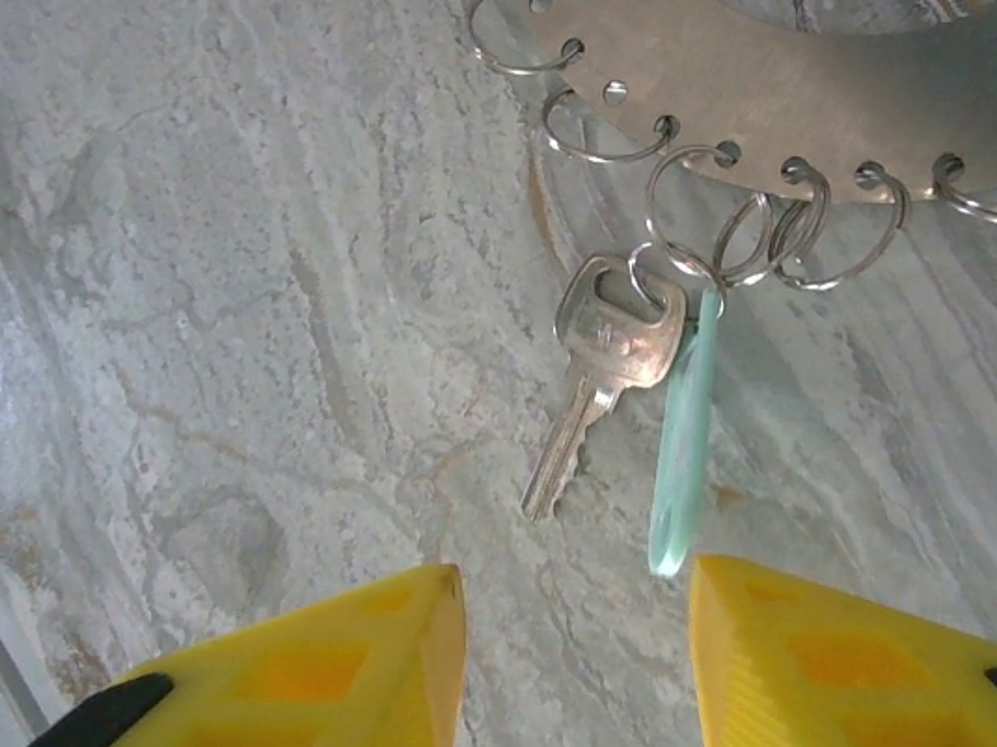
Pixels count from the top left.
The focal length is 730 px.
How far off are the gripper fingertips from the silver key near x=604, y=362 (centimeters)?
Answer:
roughly 5.1 centimeters
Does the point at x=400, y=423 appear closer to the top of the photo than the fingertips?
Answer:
yes
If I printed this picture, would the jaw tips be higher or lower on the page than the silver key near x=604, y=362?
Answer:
lower
